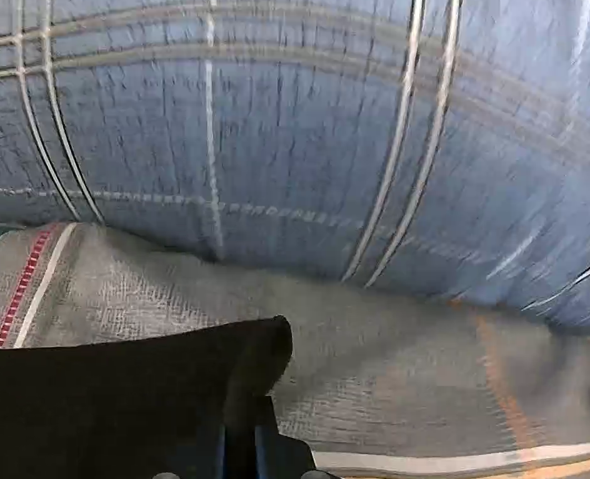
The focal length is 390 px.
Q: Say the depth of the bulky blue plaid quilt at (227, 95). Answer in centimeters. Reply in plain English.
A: 14.5cm from the camera.
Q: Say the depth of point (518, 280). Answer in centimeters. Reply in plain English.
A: 20.5cm from the camera.
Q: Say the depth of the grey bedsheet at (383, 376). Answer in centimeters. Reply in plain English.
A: 15.6cm from the camera.
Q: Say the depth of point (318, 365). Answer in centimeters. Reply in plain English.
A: 15.1cm from the camera.
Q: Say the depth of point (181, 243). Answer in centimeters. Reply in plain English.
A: 19.3cm from the camera.
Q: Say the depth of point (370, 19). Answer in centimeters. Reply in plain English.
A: 12.9cm from the camera.
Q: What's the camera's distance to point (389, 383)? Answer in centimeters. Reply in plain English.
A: Maybe 15.4cm.
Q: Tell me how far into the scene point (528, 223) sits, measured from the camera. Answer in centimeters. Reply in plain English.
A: The depth is 17.8cm.
